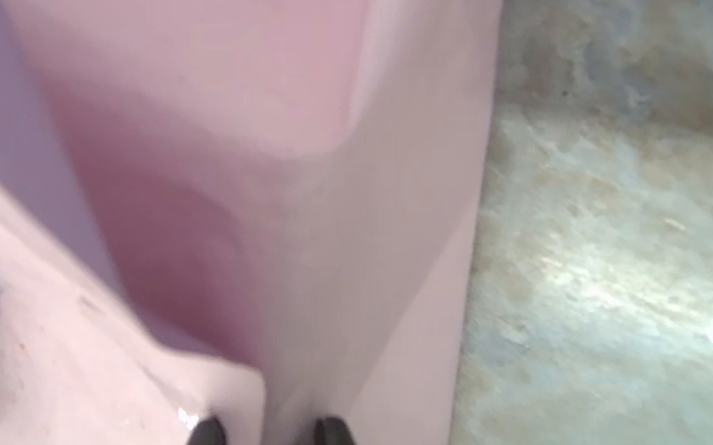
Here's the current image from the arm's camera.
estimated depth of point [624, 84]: 111 mm.
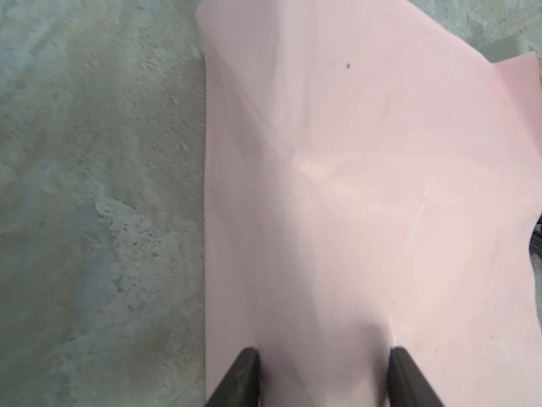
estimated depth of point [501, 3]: 356 mm.
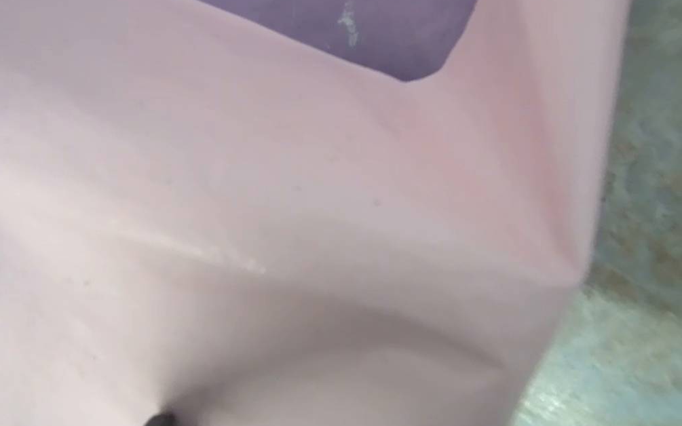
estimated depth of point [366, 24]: 128 mm.
